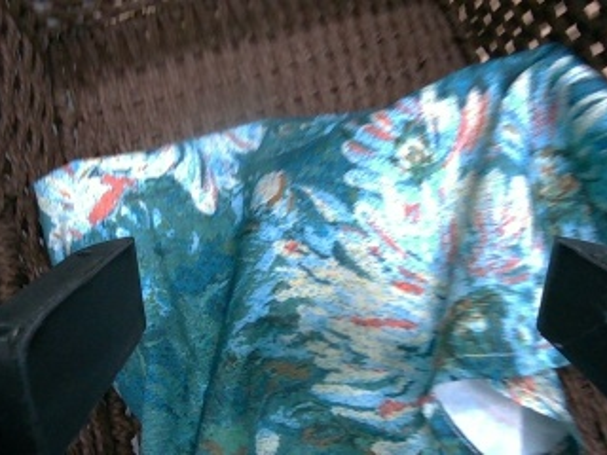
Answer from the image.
Which lies at the greater depth: the surface at (73, 177) or the surface at (516, 387)?
the surface at (73, 177)
Give me the depth of the surface at (160, 427). No need to be exact. Spell it out.
one hundred fifty millimetres
Is the distance from the camera to the surface at (48, 152) greater than the distance to the surface at (270, 414)?
yes
quick check: the surface at (348, 328) or the surface at (556, 148) closer to cam?
the surface at (348, 328)
